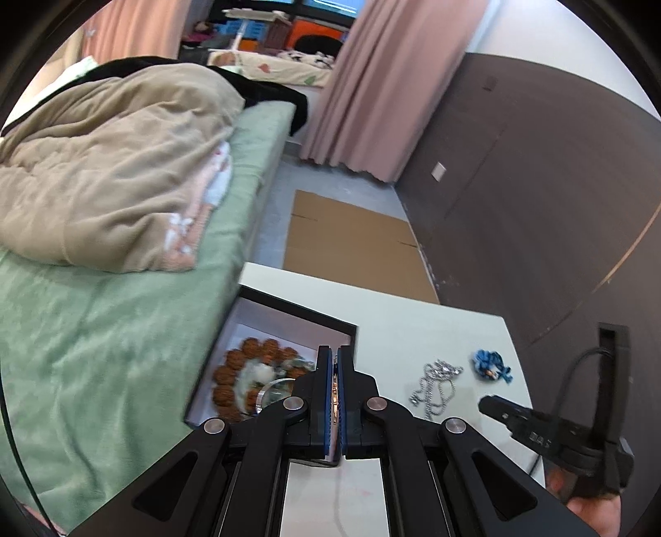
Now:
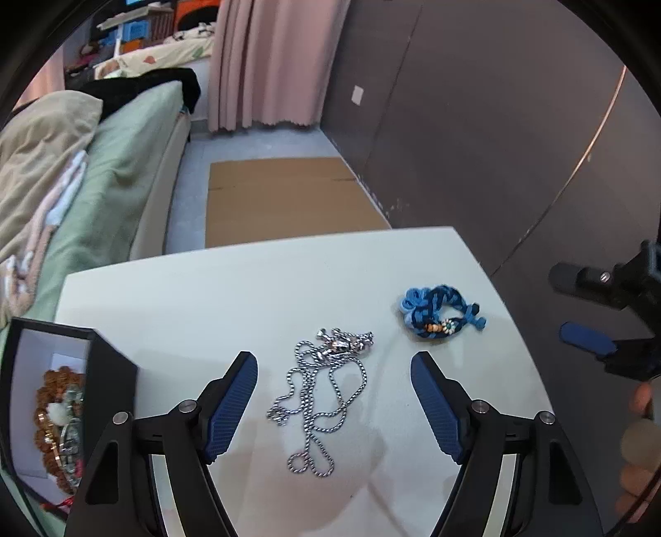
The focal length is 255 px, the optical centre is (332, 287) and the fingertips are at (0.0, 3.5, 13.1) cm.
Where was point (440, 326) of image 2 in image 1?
[492, 373]
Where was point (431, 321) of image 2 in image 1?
[488, 369]
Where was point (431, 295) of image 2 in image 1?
[490, 355]
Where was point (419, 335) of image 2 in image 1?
[481, 375]
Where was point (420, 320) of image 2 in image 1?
[484, 367]
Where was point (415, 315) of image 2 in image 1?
[482, 364]
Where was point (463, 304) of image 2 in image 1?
[502, 366]
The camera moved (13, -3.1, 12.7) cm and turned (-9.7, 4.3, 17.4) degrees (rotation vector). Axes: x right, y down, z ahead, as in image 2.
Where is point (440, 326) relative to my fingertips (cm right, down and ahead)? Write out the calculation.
Same point in image 1: (492, 373)
Lens distortion: too large to triangulate
Depth by eye ≈ 18.5 cm
Right of the camera ≈ 8.4 cm
Down from the camera ≈ 3.0 cm
From the fingertips = (right, down, depth) - fingertips = (8.4, 3.0, 18.5) - (0.0, 3.5, 13.1) = (8.4, -0.5, 5.4) cm
Between the fingers? no
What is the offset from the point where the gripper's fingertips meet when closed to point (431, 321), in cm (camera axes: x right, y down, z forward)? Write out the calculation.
Same point in image 1: (488, 369)
Lens distortion: too large to triangulate
Depth by eye ≈ 18.5 cm
Right of the camera ≈ 7.6 cm
Down from the camera ≈ 2.6 cm
From the fingertips = (right, down, depth) - fingertips = (7.6, 2.6, 18.5) - (0.0, 3.5, 13.1) = (7.6, -0.9, 5.4) cm
Between the fingers? no
